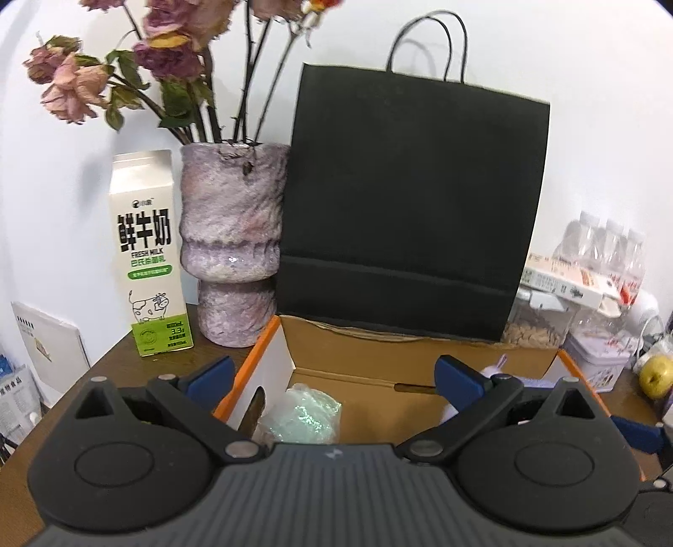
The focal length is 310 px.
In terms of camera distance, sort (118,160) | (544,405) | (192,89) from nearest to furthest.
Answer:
1. (544,405)
2. (192,89)
3. (118,160)

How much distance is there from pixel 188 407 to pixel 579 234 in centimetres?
49.1

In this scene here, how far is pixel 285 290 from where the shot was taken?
33.3cm

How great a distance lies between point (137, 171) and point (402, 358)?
0.343m

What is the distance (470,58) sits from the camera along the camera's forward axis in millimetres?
306

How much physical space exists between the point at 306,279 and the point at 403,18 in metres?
0.360

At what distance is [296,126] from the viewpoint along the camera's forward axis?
0.899 ft

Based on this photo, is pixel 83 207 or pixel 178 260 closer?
pixel 178 260

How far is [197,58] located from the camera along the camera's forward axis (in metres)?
0.191

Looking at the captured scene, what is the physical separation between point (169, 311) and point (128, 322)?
310mm

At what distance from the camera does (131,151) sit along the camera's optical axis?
1.315 feet

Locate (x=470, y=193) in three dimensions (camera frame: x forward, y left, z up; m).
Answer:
(0.269, -0.128, 0.082)

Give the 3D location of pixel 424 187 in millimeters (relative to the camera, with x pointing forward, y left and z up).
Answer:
(277, -83, 86)

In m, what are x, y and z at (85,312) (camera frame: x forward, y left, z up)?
(0.541, 0.563, -0.071)

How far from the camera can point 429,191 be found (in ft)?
0.910

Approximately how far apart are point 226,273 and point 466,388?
0.268 metres

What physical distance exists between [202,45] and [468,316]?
1.178 ft

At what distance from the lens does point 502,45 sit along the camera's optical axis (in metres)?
0.287

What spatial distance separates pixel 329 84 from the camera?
0.258m

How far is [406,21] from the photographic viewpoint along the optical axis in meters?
0.297

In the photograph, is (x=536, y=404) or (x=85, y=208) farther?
(x=85, y=208)

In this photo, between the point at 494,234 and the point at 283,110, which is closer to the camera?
the point at 494,234

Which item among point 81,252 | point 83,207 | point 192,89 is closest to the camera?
point 192,89
